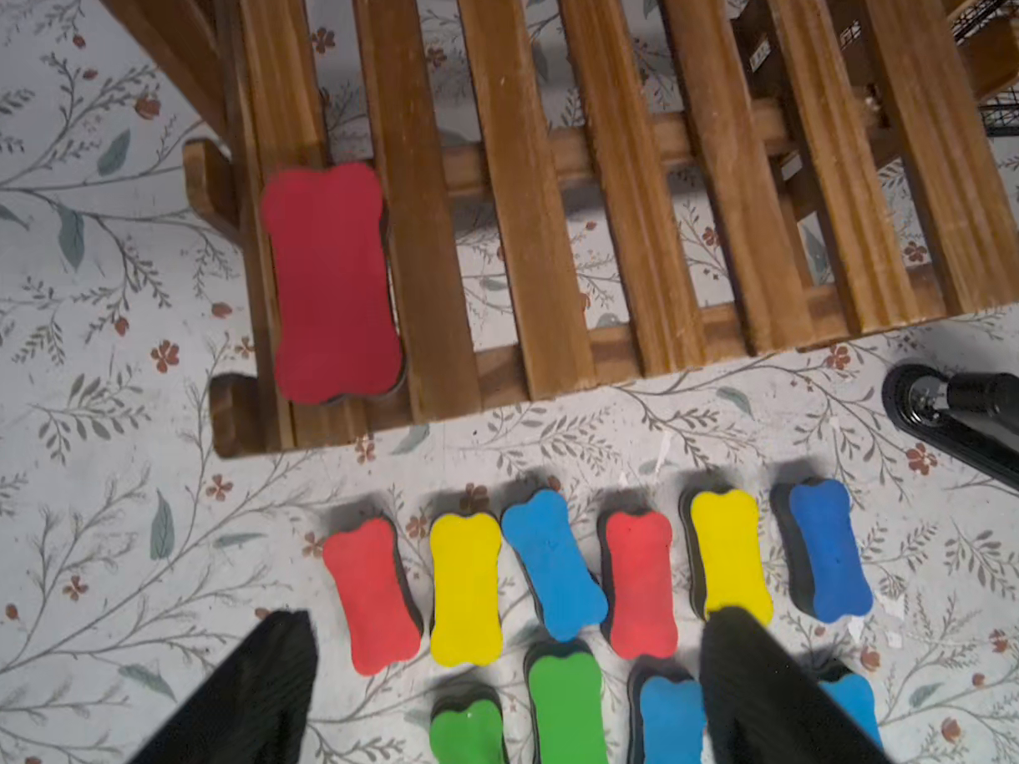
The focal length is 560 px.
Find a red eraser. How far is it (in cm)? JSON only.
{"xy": [341, 356], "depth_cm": 17.0}
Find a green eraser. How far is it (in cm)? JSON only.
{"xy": [468, 728], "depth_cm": 29.1}
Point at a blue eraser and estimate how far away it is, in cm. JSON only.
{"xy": [535, 523], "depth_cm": 31.1}
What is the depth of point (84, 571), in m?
0.307
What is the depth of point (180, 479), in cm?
31.8
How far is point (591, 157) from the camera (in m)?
0.212
